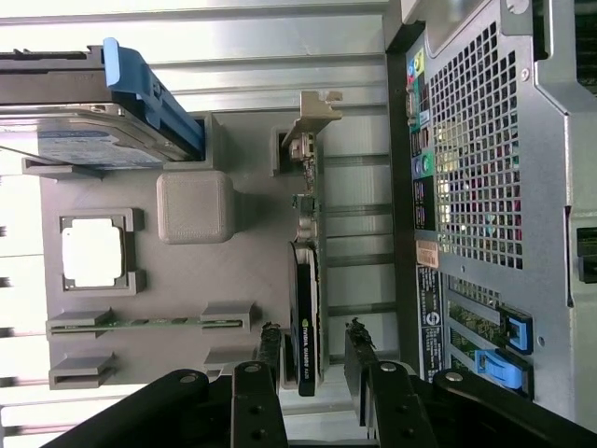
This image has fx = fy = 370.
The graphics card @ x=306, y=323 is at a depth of 21.2 cm.
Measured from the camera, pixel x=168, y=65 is 28.5 cm away.
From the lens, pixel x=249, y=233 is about 28.7 cm away.
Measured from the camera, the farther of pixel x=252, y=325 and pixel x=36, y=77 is pixel x=252, y=325.
